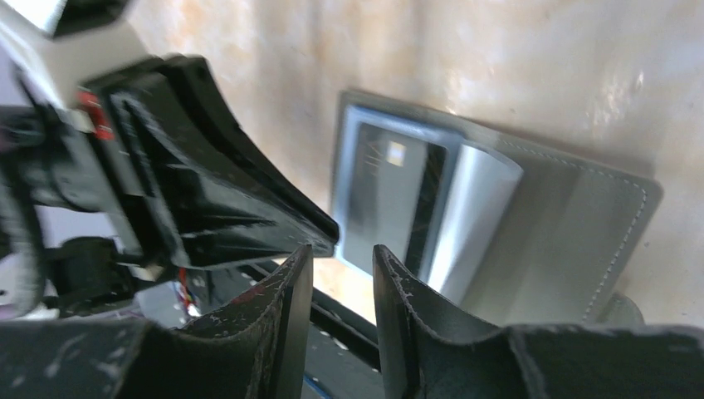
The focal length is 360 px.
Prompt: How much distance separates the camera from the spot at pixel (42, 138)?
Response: Approximately 6.9 inches.

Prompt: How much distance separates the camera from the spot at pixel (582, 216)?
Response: Approximately 5.6 inches.

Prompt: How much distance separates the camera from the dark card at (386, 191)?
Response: Approximately 7.5 inches.

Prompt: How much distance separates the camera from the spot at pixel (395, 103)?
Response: Approximately 7.6 inches.

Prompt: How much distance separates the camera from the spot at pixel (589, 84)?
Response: Approximately 5.1 inches.

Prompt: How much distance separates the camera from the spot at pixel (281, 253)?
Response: Approximately 7.5 inches.

